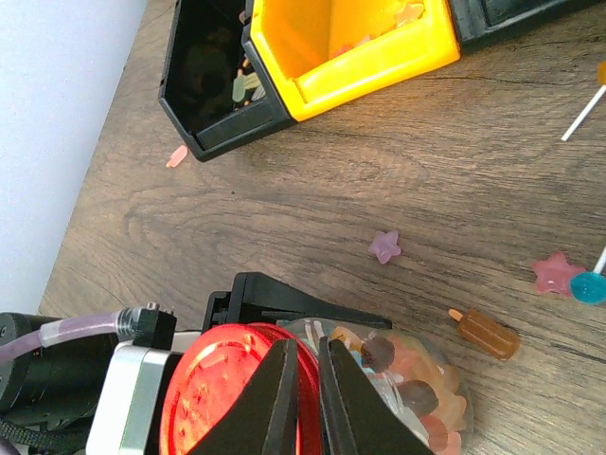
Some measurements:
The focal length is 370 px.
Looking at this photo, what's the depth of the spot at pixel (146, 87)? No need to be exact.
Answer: 22 inches
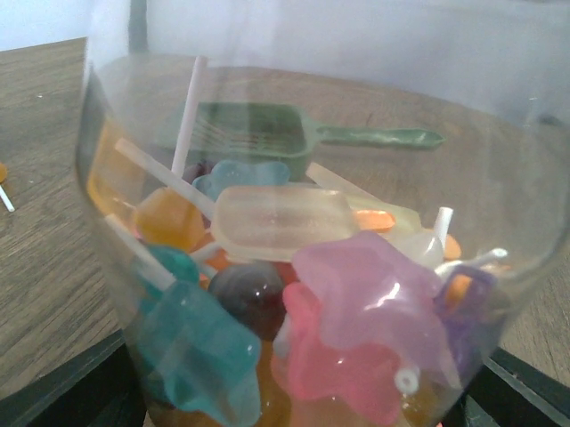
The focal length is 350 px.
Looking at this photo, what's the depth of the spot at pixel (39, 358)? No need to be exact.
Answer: 5 inches
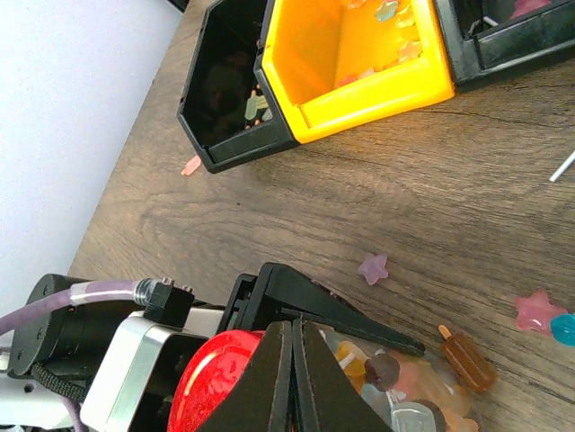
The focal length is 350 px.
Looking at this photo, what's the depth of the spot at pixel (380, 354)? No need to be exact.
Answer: 6 inches
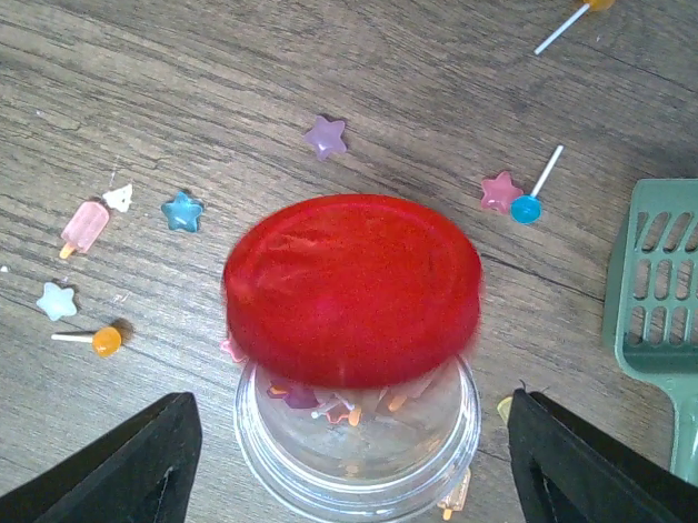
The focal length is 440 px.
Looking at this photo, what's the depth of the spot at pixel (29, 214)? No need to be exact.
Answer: 9 inches
